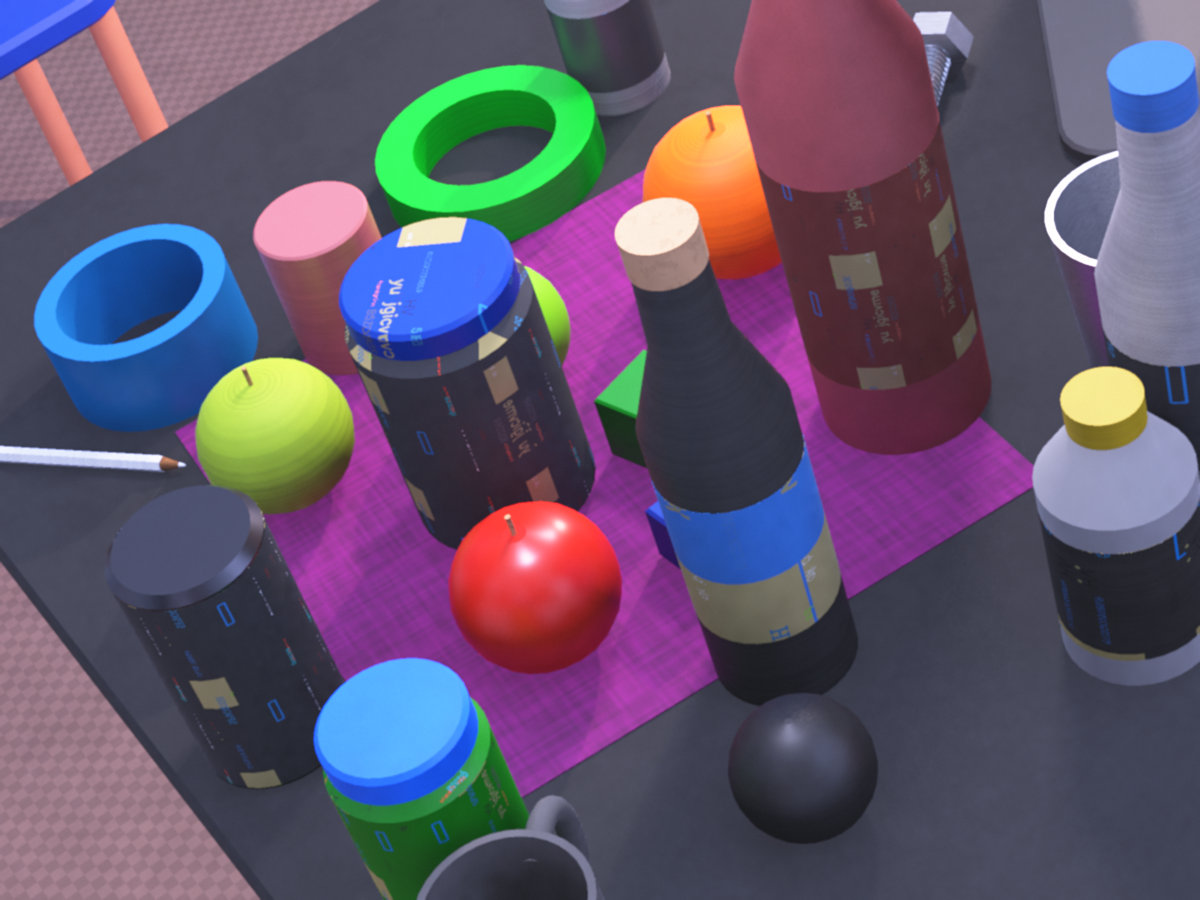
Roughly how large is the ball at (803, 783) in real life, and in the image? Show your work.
Real span ≈ 5.6 cm
Edges: (803, 693), (803, 843)
Apparent span = 843 - 693 = 150 px
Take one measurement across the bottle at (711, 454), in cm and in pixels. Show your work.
Real span ≈ 5.8 cm
Edges: (649, 472), (800, 429)
Apparent span = sqrt((800 - 649)^2 + (472 - 429)^2) = 157 px
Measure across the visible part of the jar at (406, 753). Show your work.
Real span ≈ 7.2 cm
Edges: (364, 671), (456, 850)
Apparent span = sqrt((456 - 364)^2 + (850 - 671)^2) = 201 px
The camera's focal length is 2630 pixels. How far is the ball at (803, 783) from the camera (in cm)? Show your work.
Distance = focal length * real span / apparent span = 2630 * 5.6 / 150 = 98.2 cm
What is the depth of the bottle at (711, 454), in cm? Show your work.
Distance = focal length * real span / apparent span = 2630 * 5.8 / 157 = 97.2 cm
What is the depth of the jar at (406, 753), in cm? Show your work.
Distance = focal length * real span / apparent span = 2630 * 7.2 / 201 = 94.2 cm
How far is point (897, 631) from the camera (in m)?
1.069
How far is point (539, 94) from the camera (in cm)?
134.9
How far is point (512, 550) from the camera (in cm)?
106.1
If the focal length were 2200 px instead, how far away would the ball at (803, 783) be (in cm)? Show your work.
Distance = focal length * real span / apparent span = 2200 * 5.6 / 150 = 82.1 cm
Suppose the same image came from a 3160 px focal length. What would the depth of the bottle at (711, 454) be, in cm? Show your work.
Distance = focal length * real span / apparent span = 3160 * 5.8 / 157 = 116.7 cm
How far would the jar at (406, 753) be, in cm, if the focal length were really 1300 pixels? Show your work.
Distance = focal length * real span / apparent span = 1300 * 7.2 / 201 = 46.6 cm
